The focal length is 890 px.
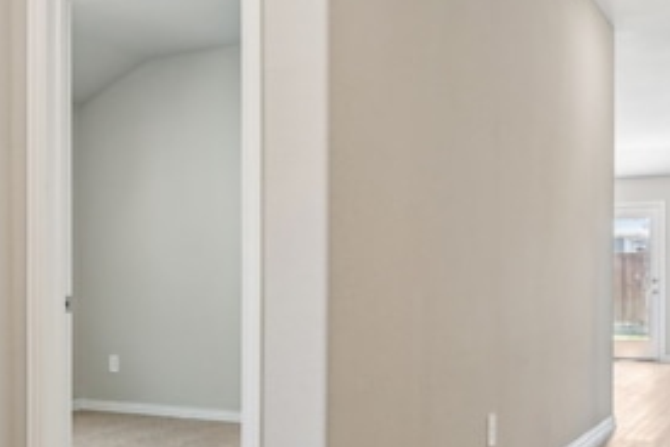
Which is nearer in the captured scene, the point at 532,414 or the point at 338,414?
the point at 338,414

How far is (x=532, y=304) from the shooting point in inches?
165

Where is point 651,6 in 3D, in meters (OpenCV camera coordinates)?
(1.88, -1.28, 5.48)

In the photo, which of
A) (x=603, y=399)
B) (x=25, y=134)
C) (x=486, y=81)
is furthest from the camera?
(x=603, y=399)

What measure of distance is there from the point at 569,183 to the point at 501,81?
1248 millimetres

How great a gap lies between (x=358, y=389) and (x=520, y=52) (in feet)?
6.96

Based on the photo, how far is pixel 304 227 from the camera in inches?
95.0

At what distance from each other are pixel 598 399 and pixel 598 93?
1861mm

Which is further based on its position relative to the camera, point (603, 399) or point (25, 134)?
point (603, 399)

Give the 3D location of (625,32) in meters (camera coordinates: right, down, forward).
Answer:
(1.90, -1.24, 6.05)

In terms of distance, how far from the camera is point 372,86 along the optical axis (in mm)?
2670

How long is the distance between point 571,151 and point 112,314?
350cm

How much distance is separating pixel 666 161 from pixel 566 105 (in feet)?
22.1

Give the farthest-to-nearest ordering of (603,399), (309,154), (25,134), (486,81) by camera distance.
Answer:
(603,399), (486,81), (25,134), (309,154)

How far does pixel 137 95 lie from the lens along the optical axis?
259 inches

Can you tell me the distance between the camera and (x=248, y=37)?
2523 mm

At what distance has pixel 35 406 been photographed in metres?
2.79

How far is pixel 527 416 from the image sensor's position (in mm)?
4083

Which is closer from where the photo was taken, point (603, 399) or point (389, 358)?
point (389, 358)

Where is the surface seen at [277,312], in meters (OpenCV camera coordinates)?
(-0.16, 0.25, 2.45)

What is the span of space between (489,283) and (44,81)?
185 centimetres

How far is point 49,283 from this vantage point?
9.26ft

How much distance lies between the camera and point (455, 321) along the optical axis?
3.25 metres
